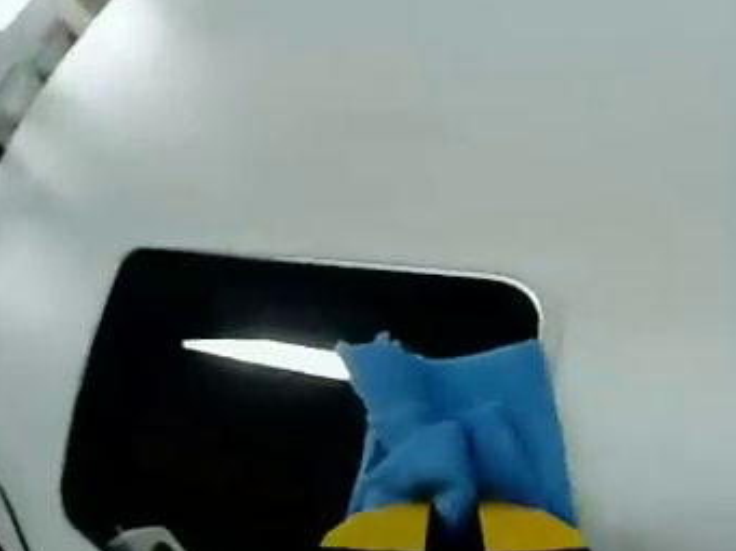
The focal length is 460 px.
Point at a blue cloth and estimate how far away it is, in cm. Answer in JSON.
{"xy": [462, 428], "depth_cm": 10.9}
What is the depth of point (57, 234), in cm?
27.0
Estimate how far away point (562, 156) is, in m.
0.171
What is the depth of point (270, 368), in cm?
16.5
